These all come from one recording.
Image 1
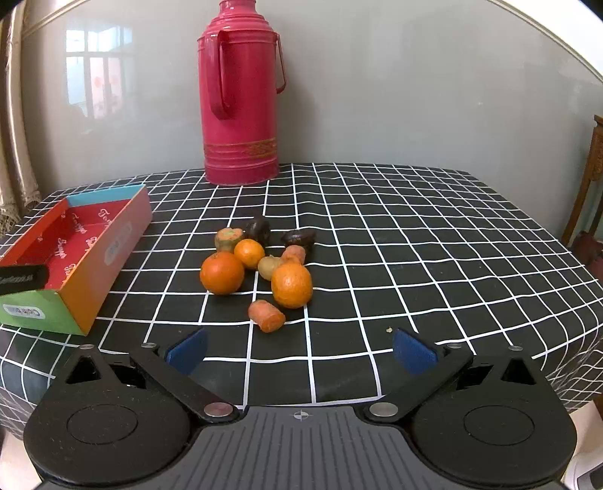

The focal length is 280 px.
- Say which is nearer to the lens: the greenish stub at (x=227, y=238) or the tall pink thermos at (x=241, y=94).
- the greenish stub
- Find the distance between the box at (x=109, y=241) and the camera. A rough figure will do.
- 25 centimetres
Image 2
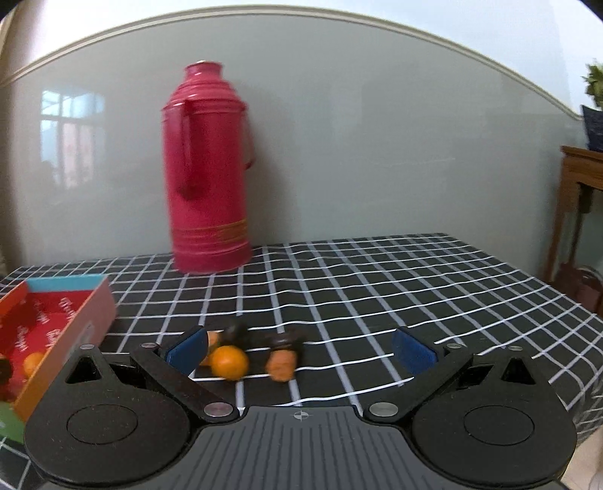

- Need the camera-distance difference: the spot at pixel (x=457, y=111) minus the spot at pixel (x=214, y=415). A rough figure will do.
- 53 centimetres
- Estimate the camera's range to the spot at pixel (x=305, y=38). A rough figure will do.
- 47 centimetres
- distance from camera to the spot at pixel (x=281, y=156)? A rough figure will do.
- 55 centimetres
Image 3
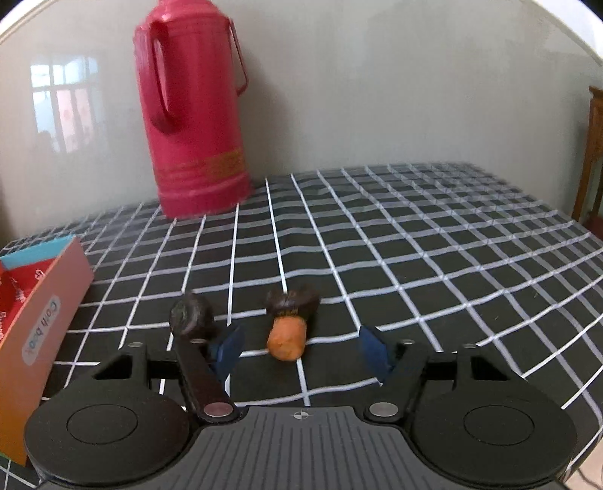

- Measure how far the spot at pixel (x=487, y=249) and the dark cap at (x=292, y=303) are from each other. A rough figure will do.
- 22 centimetres
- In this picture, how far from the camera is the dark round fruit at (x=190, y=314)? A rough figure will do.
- 18 centimetres
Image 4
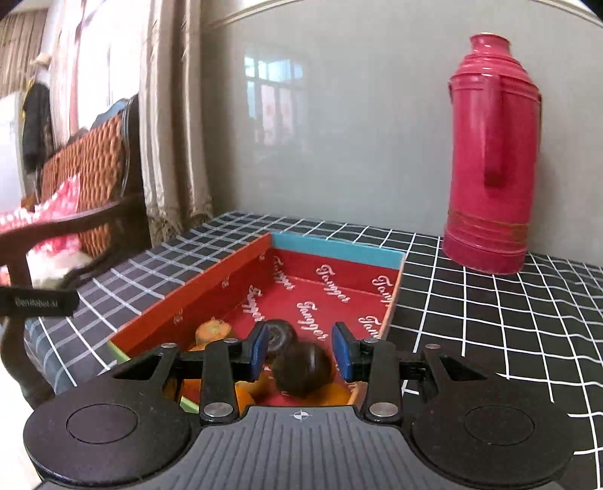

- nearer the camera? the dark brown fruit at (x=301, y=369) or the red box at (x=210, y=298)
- the dark brown fruit
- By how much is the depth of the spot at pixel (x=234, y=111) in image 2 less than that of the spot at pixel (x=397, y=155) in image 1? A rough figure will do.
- 22 centimetres
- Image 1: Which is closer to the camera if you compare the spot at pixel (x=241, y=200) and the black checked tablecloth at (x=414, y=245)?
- the black checked tablecloth at (x=414, y=245)
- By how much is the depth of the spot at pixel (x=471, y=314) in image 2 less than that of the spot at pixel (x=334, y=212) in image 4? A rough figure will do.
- 27 centimetres
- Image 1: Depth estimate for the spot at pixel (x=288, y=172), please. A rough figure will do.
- 54 centimetres
